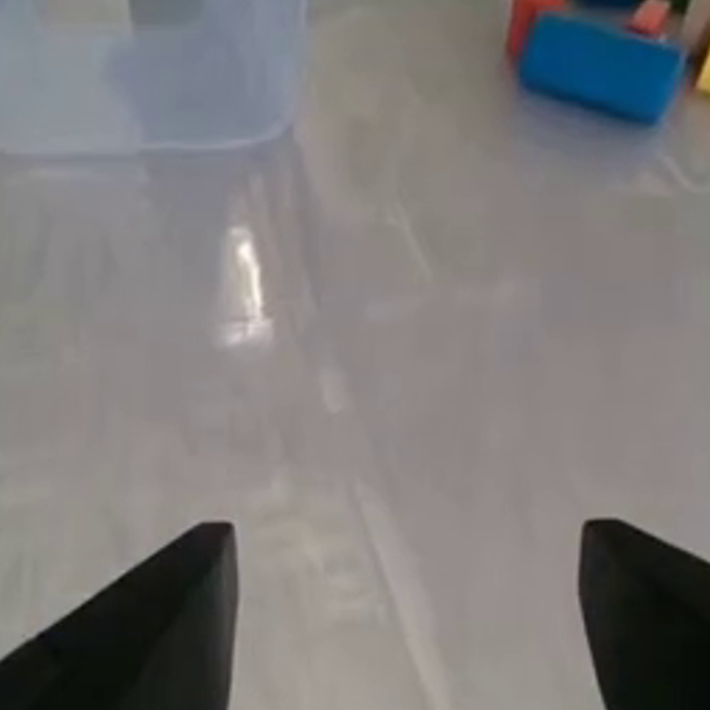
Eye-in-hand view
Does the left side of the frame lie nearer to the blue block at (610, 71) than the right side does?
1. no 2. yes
1
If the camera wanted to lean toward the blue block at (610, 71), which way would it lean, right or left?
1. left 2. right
2
